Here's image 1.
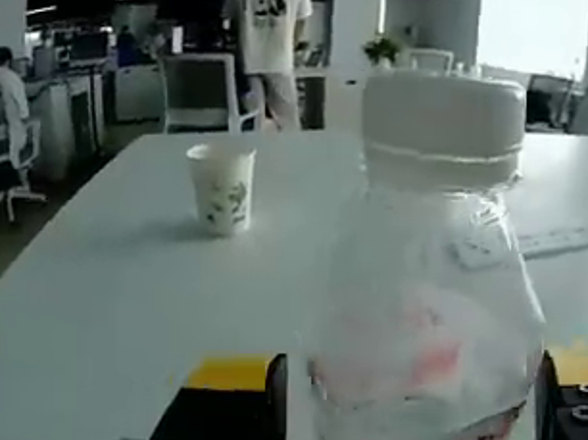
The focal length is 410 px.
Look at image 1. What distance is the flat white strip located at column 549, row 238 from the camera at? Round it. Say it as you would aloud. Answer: thirty-eight centimetres
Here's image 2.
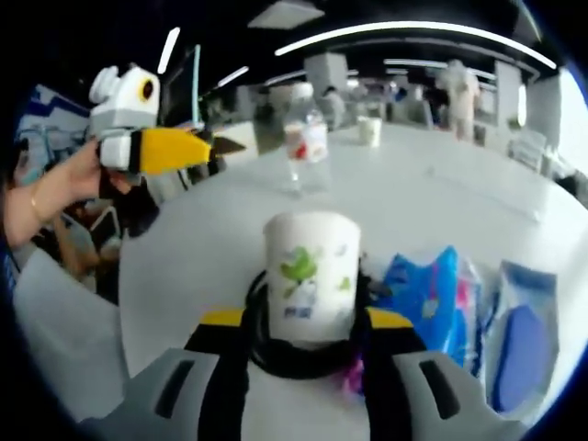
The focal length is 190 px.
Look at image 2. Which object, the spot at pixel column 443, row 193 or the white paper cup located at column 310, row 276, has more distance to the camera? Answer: the spot at pixel column 443, row 193
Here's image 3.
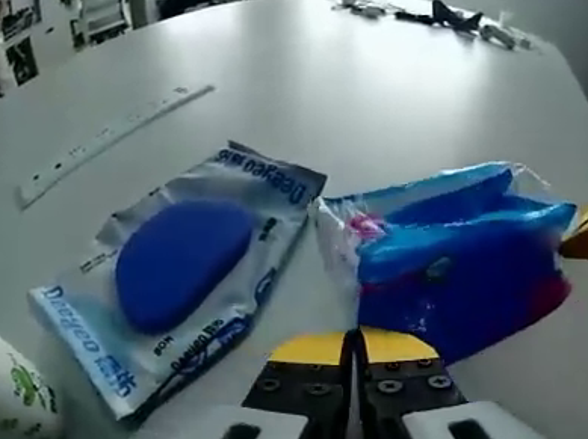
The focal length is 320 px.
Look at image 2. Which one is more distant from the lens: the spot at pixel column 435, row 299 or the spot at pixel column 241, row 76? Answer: the spot at pixel column 241, row 76
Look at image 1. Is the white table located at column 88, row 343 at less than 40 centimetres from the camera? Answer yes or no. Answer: yes
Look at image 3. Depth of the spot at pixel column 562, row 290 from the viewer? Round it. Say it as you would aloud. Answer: twelve centimetres
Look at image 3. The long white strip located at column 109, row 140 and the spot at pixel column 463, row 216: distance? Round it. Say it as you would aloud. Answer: thirty-six centimetres
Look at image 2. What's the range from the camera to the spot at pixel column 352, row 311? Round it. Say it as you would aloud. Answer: eleven centimetres
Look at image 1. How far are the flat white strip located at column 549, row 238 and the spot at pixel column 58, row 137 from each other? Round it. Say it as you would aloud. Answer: three hundred sixteen centimetres
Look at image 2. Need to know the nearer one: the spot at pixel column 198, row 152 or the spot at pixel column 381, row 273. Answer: the spot at pixel column 198, row 152
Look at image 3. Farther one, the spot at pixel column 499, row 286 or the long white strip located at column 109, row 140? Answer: the long white strip located at column 109, row 140
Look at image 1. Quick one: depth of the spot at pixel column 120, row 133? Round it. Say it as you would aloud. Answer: four hundred seven centimetres
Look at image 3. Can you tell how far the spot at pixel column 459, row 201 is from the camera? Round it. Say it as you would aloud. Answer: fifteen centimetres
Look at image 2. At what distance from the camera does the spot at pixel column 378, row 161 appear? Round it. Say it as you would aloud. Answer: forty-one centimetres
